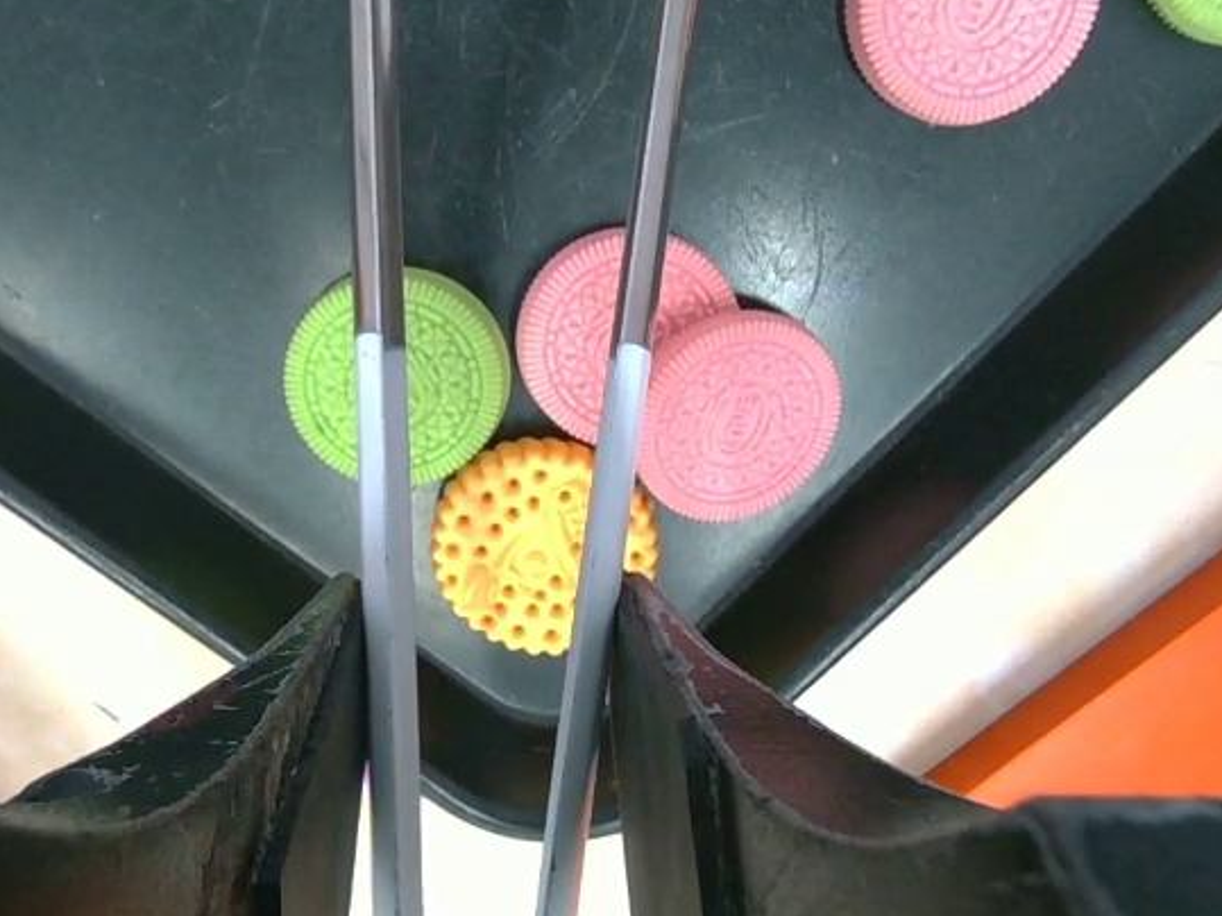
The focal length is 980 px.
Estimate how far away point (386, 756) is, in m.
0.124
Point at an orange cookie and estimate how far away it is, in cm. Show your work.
Location: (508, 554)
Endpoints: (494, 640), (520, 439)
Apparent size = sqrt((520 - 494)^2 + (640 - 439)^2) = 203 px
Actual size ≈ 4.5 cm
Depth = focal length * actual size / apparent size = 980 * 4.5 / 203 = 21.7 cm
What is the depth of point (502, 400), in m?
0.199
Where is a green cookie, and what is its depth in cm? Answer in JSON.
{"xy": [450, 379], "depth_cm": 19.6}
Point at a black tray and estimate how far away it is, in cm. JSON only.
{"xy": [14, 180], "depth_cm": 18.9}
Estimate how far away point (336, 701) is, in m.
0.102
